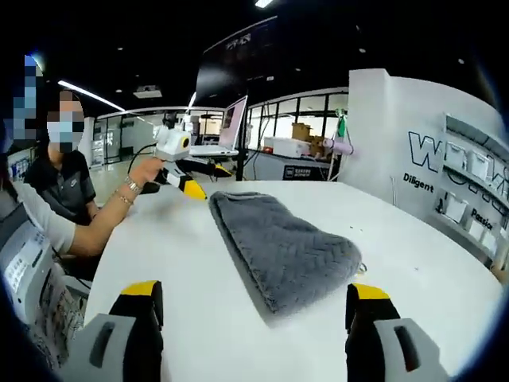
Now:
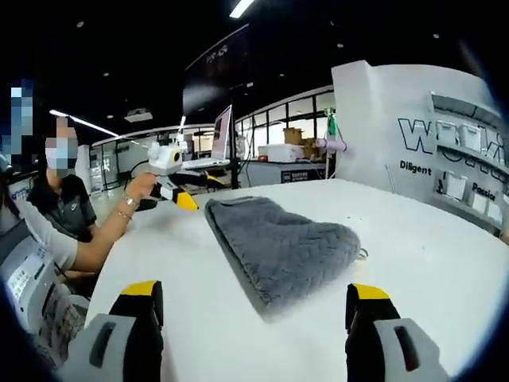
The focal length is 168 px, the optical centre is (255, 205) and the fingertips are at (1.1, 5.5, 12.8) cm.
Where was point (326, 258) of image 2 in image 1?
[331, 272]
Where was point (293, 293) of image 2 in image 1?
[298, 304]
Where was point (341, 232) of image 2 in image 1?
[346, 247]
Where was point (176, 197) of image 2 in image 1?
[184, 185]
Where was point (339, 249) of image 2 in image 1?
[342, 264]
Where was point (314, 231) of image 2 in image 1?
[320, 242]
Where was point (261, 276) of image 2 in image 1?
[269, 285]
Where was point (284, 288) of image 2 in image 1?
[290, 298]
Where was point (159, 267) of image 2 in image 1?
[160, 257]
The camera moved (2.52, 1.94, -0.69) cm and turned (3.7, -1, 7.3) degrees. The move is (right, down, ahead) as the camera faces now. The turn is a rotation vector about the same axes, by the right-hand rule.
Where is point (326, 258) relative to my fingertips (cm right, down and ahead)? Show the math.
In image 1: (331, 272)
Lens distortion: too large to triangulate
Estimated depth ≈ 19.6 cm
Right of the camera ≈ 9.2 cm
Down from the camera ≈ 6.9 cm
Offset = (right, down, depth) − fingertips = (9.2, 6.9, 19.6) − (1.1, 5.5, 12.8) = (8.1, 1.4, 6.8) cm
Between the fingers? no
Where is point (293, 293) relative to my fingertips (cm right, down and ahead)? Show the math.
In image 1: (298, 304)
Lens distortion: too large to triangulate
Estimated depth ≈ 16.3 cm
Right of the camera ≈ 4.1 cm
Down from the camera ≈ 9.7 cm
Offset = (right, down, depth) − fingertips = (4.1, 9.7, 16.3) − (1.1, 5.5, 12.8) = (3.0, 4.2, 3.5) cm
Between the fingers? no
